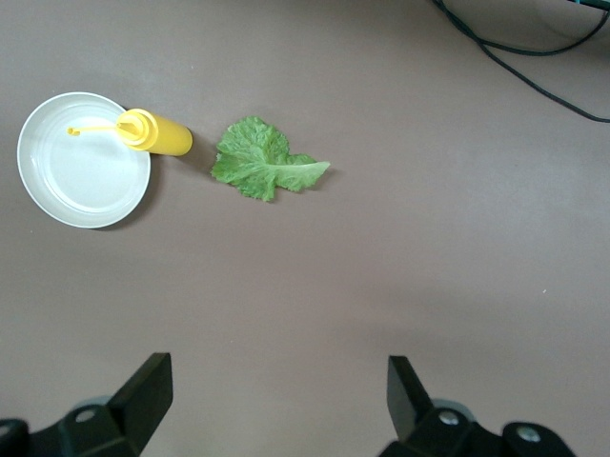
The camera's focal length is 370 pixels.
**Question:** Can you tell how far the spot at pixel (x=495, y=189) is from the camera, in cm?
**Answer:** Somewhere near 56.7 centimetres.

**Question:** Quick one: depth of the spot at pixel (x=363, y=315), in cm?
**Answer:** Roughly 59.7 centimetres from the viewpoint.

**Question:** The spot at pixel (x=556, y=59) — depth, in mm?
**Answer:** Somewhere near 539 millimetres.

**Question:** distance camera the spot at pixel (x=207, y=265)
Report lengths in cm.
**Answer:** It's 58.9 centimetres away.

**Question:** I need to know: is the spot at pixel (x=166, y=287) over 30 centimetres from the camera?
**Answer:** Yes

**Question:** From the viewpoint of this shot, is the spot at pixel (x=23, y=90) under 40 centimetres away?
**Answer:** No

